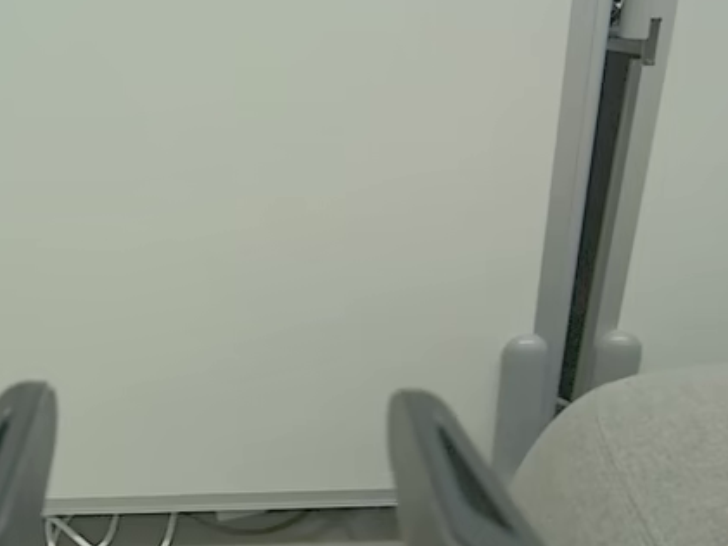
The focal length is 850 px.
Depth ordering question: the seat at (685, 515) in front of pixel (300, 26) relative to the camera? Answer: yes
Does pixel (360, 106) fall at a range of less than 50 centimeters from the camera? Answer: no
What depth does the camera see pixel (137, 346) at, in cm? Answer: Maybe 73.5 centimeters.
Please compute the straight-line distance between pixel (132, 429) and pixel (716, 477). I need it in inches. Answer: That's roughly 20.8 inches.
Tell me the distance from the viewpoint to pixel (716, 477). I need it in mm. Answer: It's 395 millimeters away.
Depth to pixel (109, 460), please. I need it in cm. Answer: Maybe 77.3 centimeters.
